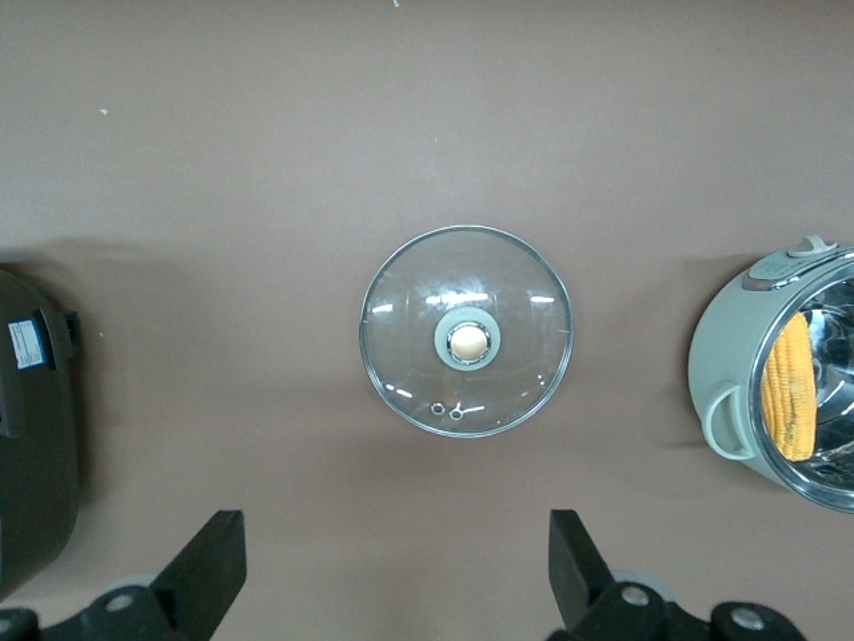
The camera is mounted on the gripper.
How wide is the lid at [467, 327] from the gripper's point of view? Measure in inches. 9.3
